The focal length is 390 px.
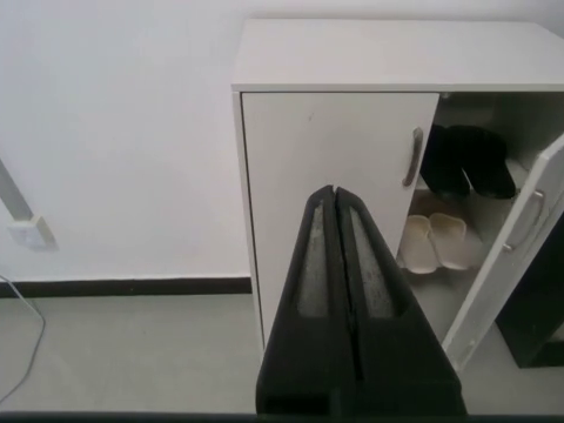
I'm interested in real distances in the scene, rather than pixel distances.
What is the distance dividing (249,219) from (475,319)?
0.568 metres

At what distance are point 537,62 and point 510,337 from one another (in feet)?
2.849

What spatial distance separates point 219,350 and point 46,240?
23.09 inches

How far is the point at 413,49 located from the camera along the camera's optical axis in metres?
0.623

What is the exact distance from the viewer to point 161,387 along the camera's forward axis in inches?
43.06

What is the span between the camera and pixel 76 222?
1.102m

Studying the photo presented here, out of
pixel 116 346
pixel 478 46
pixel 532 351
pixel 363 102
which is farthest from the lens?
pixel 116 346

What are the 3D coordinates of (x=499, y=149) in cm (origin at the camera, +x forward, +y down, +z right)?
(78.9, -13.1, 46.1)

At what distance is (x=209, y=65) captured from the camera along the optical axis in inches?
32.10

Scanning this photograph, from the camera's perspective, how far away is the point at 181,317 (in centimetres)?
124.0

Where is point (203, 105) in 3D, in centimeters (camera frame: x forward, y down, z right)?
(87.0, -23.6, -17.2)

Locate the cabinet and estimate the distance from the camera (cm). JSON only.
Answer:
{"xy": [422, 53], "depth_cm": 60.9}

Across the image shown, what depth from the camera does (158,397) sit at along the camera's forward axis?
1074 millimetres

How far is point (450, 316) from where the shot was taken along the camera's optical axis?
1.046m

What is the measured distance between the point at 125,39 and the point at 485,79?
0.671 m

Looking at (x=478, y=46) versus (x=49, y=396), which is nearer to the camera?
(x=478, y=46)

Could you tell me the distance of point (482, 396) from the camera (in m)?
1.058

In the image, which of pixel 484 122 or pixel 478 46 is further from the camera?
pixel 484 122
